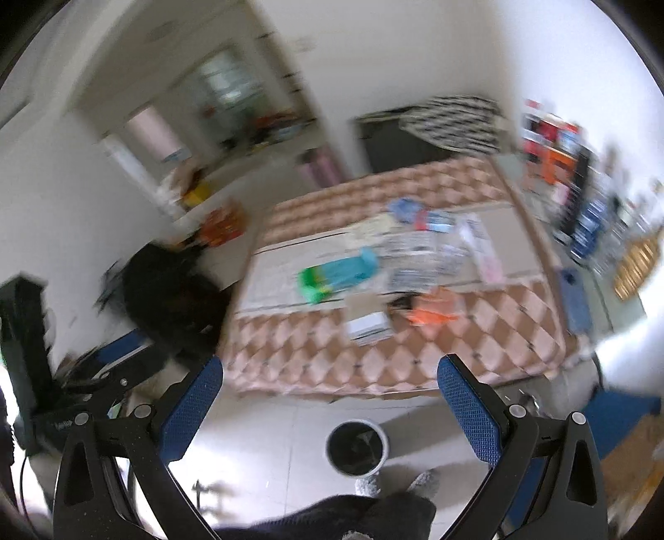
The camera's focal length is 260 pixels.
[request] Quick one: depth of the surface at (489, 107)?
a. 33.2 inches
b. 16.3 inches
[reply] a.
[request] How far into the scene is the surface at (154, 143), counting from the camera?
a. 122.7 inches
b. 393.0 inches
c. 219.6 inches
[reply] a.
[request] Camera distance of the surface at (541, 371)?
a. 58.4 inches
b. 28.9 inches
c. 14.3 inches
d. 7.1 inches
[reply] c.
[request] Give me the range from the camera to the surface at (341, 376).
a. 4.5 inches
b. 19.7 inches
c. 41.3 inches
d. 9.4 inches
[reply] b.
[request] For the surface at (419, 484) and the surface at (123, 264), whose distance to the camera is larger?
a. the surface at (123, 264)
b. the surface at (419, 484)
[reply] a.
